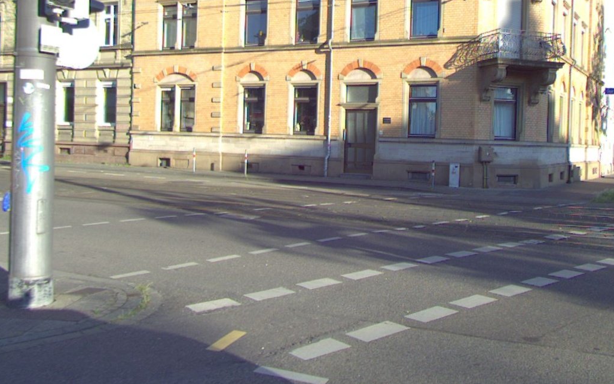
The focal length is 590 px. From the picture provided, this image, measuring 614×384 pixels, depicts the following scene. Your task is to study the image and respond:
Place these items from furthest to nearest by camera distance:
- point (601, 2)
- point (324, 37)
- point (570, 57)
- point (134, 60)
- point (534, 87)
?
point (601, 2) > point (134, 60) > point (570, 57) > point (324, 37) > point (534, 87)

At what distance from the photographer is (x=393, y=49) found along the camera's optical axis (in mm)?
21746

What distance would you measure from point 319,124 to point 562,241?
14177mm

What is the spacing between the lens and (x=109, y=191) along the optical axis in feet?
54.0

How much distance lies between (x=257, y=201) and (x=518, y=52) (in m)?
11.9

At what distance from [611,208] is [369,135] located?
917cm

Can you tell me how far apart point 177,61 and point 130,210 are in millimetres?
14420

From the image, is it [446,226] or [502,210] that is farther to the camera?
[502,210]

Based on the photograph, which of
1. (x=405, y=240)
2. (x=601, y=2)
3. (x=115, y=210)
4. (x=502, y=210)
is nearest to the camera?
(x=405, y=240)

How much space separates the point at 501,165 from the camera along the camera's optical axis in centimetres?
2113

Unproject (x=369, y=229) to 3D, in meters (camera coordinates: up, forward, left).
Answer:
(-0.62, 10.57, -1.09)

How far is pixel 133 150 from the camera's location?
26.7 metres

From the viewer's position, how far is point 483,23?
20500 millimetres

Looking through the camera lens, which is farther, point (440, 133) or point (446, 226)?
point (440, 133)

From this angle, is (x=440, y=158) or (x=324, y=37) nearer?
(x=440, y=158)

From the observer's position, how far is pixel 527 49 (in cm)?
2105

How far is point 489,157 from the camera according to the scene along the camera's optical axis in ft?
68.4

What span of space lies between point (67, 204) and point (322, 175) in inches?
464

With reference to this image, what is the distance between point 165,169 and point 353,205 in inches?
522

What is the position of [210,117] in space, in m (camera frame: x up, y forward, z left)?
(3.06, 24.98, 4.11)

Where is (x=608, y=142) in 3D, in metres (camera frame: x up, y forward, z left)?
(2.93, 36.87, -18.38)

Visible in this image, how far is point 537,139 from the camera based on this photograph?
21551mm

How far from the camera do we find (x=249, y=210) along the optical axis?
42.8ft
